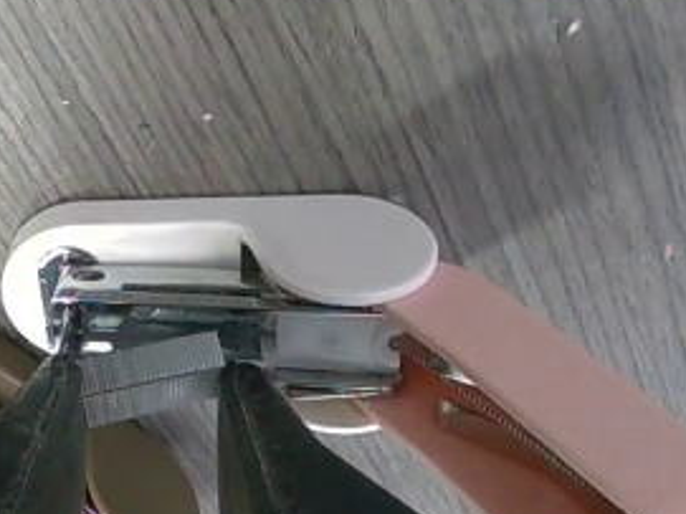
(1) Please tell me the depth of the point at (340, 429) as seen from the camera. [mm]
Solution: 152 millimetres
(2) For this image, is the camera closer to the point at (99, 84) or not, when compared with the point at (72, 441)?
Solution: No
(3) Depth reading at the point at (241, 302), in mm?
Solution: 147 millimetres
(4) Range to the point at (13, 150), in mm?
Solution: 147 millimetres
